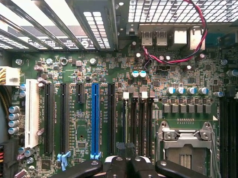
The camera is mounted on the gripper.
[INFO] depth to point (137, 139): 0.190 m
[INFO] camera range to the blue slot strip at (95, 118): 0.186 m
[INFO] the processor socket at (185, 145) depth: 0.187 m
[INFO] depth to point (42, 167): 0.194 m
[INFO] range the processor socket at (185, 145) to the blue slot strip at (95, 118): 0.121 m
